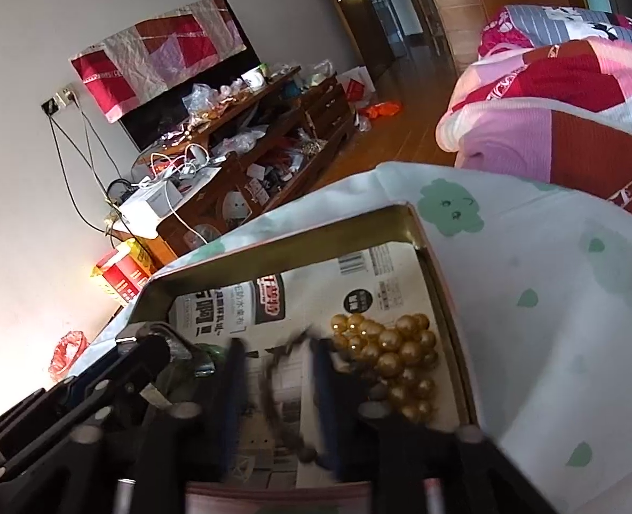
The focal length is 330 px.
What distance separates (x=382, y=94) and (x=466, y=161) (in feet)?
7.678

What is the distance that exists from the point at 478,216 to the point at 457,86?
2.538ft

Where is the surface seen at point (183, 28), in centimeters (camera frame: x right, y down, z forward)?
(-58.5, -109.7, 117.8)

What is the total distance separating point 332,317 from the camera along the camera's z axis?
19.9cm

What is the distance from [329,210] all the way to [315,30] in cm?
253.7

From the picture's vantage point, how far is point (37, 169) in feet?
3.044

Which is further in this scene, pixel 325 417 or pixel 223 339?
pixel 223 339

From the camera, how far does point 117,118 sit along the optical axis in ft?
3.377

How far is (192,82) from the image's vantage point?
50.88 inches

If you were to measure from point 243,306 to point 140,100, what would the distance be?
1282 millimetres

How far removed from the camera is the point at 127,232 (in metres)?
1.142

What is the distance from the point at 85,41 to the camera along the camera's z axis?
37.58 inches

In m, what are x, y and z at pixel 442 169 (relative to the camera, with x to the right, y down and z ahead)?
(0.108, -0.073, 0.253)

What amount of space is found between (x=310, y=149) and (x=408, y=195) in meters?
1.445

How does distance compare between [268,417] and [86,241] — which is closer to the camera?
[268,417]

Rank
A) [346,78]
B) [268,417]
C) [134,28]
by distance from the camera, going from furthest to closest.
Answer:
[346,78] > [134,28] > [268,417]

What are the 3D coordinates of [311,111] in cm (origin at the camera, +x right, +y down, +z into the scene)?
(-0.4, -75.2, 157.9)

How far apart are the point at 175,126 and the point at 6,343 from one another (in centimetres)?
122.6

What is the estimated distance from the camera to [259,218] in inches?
11.98

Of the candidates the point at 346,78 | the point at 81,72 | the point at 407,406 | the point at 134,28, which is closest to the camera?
the point at 407,406

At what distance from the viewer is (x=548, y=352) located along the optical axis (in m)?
0.127

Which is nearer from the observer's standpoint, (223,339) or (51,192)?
(223,339)

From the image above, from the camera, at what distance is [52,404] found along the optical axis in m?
0.108
